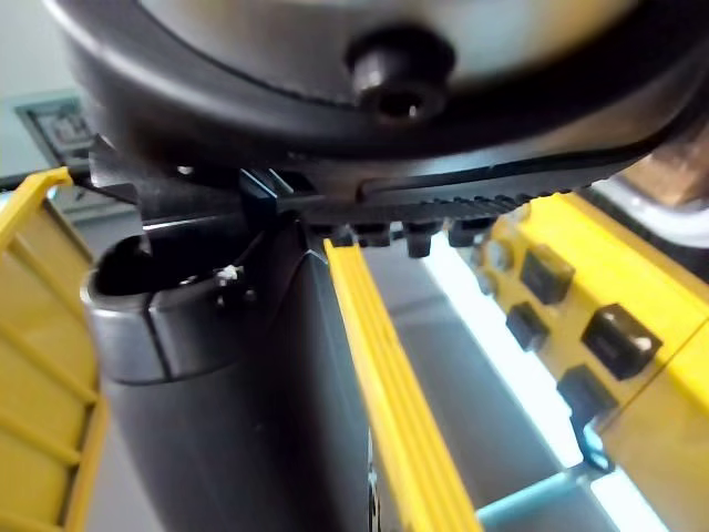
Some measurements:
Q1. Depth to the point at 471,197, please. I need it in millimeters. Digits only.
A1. 66

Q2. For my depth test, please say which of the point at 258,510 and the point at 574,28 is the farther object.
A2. point at 258,510

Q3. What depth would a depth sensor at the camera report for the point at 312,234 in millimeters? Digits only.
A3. 77

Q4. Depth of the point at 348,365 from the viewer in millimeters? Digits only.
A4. 89

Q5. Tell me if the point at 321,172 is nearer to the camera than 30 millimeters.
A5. no

